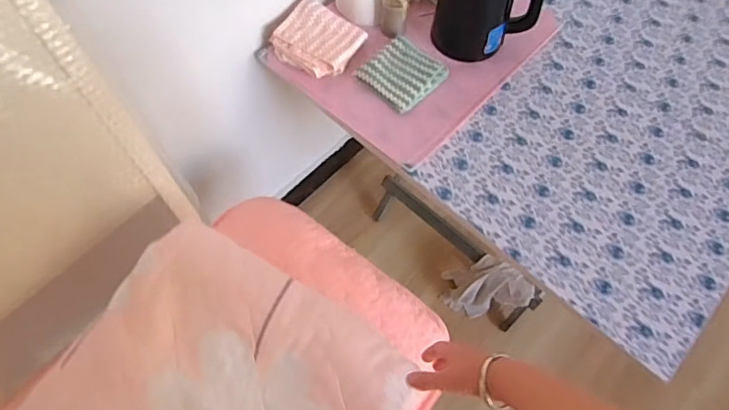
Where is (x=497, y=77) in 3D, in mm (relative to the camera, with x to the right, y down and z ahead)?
(239, -228, 912)

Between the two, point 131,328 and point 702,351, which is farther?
point 702,351

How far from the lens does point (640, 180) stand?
0.812 metres

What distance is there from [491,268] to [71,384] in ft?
2.966

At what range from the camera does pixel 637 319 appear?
693 mm

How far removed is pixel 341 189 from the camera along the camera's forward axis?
1.465m

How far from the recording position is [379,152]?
32.51 inches

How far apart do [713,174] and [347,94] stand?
24.50 inches

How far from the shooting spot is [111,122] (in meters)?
0.641

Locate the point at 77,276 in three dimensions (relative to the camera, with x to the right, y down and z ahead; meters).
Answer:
(-0.525, 0.131, 0.943)

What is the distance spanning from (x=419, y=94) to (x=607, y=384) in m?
1.044

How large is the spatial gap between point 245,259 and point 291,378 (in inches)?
6.37

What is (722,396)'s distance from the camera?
1.422 m

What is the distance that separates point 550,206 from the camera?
30.66 inches

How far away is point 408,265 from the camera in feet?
4.566

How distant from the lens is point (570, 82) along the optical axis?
912mm

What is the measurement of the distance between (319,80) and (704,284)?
2.213 ft

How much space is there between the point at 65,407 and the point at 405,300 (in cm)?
45.9

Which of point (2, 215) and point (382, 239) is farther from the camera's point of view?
point (382, 239)

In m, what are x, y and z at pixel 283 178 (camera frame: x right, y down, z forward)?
(-0.218, -0.072, 1.379)

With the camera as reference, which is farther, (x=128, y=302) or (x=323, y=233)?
(x=323, y=233)

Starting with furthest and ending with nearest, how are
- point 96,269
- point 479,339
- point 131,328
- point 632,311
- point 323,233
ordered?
point 479,339 > point 96,269 > point 323,233 > point 632,311 > point 131,328

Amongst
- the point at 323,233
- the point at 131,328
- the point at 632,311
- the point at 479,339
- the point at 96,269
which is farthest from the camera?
the point at 479,339
